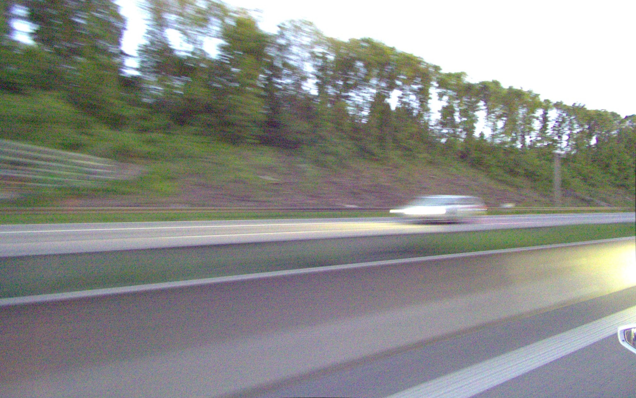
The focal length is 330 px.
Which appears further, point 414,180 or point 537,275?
point 414,180

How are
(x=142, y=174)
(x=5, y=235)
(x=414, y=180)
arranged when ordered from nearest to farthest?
(x=5, y=235), (x=142, y=174), (x=414, y=180)

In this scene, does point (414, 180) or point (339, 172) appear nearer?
point (339, 172)

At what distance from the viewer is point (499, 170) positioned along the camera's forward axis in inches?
2845

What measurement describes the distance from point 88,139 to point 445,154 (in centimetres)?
7037

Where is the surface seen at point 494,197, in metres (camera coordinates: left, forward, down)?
(-29.69, 55.54, -0.57)

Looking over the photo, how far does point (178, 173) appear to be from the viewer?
111 ft

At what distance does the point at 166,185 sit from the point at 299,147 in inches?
1031

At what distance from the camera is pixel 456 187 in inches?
2133

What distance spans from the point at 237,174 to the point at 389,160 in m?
31.1

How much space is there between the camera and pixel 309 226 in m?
16.6

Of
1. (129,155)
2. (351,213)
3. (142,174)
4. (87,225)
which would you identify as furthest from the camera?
(129,155)

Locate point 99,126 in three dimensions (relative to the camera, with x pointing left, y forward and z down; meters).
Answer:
(27.62, 40.85, -9.00)

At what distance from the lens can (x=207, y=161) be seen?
38.7 metres

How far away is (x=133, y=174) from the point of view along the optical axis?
30831mm

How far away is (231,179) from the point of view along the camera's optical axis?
116ft

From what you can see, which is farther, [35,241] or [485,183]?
[485,183]

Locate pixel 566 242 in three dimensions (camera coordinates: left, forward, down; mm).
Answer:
(-3962, 5257, 640)

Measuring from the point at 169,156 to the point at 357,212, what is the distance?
75.0ft

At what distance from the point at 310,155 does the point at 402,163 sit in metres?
18.3

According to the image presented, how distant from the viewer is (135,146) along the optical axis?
118ft

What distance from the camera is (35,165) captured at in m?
22.6

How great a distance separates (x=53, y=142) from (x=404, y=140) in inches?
2127
